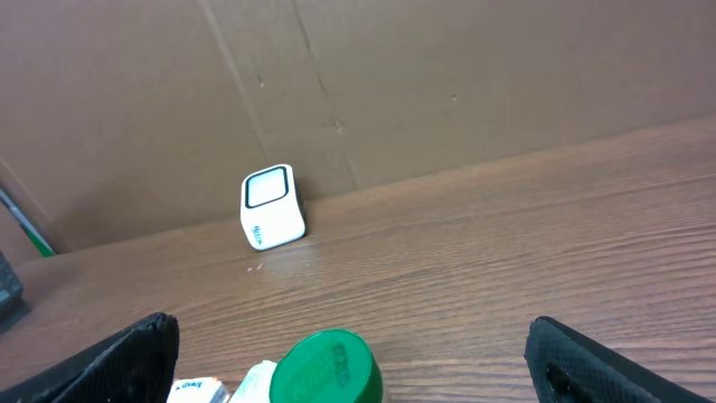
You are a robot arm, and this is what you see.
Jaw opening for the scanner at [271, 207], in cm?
around 9.4 cm

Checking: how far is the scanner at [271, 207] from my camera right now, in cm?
around 54.0 cm

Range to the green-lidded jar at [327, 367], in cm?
around 22.2 cm

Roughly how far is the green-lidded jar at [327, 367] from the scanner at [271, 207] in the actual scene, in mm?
around 349 mm

